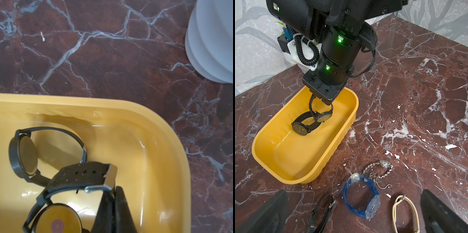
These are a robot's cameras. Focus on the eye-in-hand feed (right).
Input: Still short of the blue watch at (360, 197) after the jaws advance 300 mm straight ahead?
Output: no
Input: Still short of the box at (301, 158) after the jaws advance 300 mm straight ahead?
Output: no
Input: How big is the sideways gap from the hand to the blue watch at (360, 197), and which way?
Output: right 1.2 cm
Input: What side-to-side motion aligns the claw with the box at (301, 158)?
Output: left 13.2 cm
